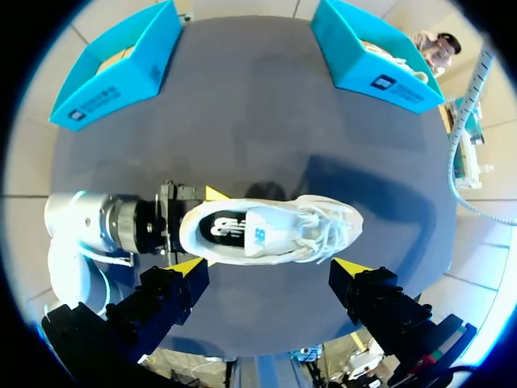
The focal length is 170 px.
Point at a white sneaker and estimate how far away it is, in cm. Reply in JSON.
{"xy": [287, 224], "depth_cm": 20.9}
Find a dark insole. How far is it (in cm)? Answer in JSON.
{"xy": [221, 228], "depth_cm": 24.7}
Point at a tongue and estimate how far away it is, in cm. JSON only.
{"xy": [271, 229], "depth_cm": 20.5}
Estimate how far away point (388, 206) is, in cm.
33.3
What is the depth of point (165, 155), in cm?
27.1
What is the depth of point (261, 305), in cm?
29.3
